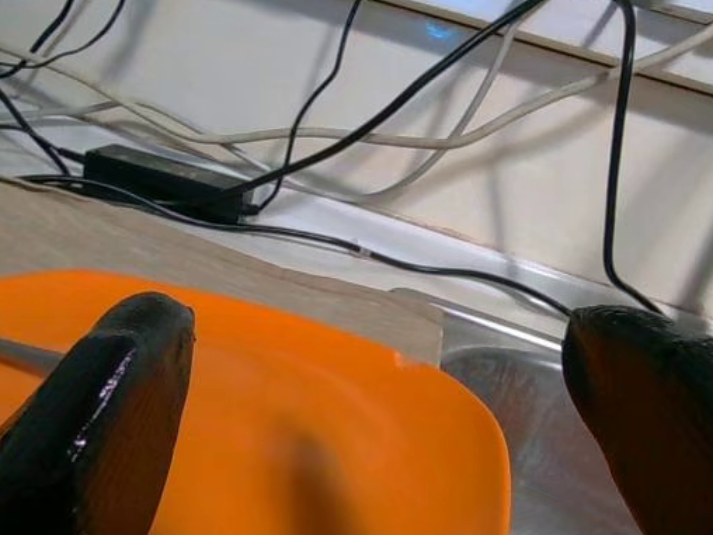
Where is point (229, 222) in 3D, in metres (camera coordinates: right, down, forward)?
(-0.105, -0.037, 0.458)

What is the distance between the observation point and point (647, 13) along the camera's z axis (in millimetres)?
399

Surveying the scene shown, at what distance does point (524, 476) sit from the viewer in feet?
1.394

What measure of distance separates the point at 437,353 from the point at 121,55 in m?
0.393

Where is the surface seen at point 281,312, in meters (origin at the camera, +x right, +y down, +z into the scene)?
(-0.040, 0.024, 0.295)

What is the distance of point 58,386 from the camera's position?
0.065 meters

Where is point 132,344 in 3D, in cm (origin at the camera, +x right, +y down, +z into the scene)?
(-3.0, 1.0, 7.3)

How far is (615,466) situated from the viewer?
8.8cm

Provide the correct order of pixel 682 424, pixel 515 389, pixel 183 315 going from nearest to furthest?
pixel 682 424, pixel 183 315, pixel 515 389

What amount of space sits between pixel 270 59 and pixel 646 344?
45.5cm

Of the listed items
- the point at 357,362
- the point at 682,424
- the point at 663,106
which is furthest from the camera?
the point at 663,106

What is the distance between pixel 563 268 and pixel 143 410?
475 millimetres

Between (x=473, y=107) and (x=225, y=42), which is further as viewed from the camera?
(x=225, y=42)

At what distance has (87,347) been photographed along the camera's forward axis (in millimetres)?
72

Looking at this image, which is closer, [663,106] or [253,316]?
[253,316]

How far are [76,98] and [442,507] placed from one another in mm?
486

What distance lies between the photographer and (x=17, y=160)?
450 mm

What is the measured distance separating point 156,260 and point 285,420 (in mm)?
168

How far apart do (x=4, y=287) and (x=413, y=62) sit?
34.9 cm

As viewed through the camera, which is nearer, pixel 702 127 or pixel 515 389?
pixel 515 389

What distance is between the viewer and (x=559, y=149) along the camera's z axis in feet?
1.539

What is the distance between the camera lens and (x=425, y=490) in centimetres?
19.7

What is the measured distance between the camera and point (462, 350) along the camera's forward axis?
0.383 meters
